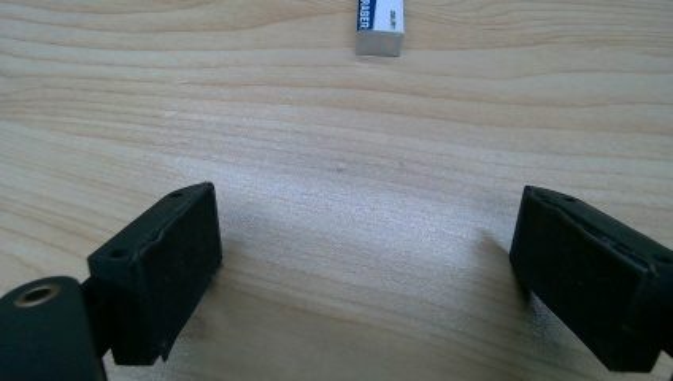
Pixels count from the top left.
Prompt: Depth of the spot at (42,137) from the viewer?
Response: Looks like 118 mm.

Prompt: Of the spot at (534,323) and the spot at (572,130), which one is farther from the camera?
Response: The spot at (572,130) is further.

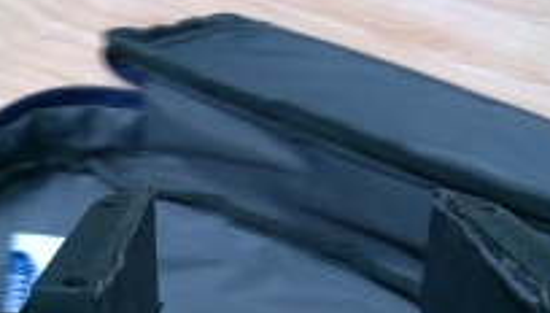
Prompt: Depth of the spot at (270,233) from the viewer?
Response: Looks like 205 mm.

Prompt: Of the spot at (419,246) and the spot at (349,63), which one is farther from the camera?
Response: The spot at (349,63) is further.

